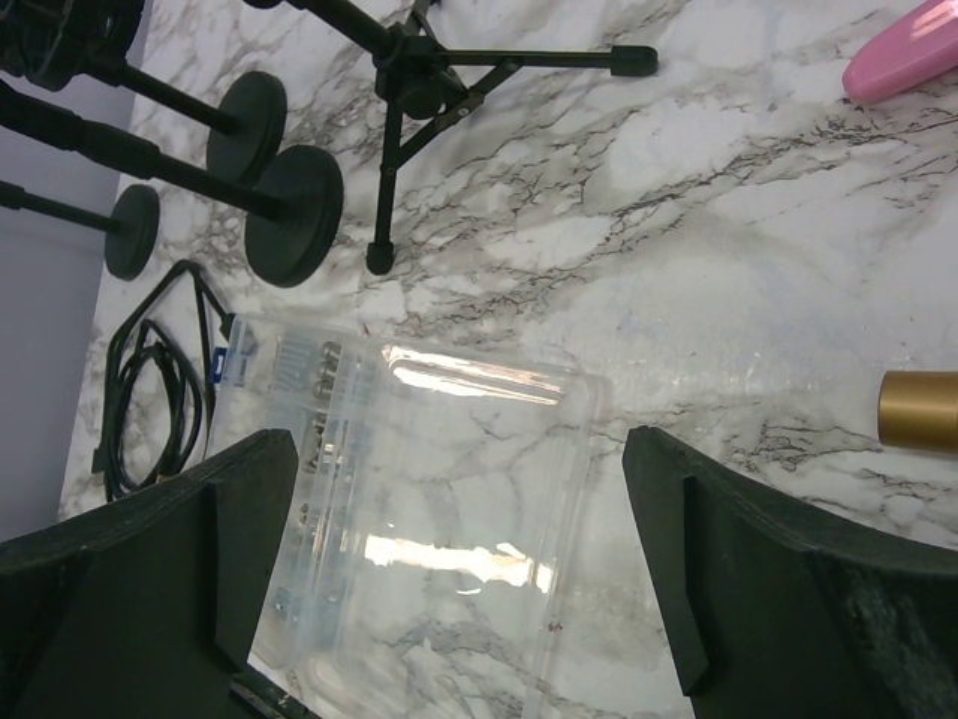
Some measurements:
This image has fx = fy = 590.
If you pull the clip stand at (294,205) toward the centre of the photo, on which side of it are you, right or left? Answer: right
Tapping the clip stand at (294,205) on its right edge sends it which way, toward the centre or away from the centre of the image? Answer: away from the centre
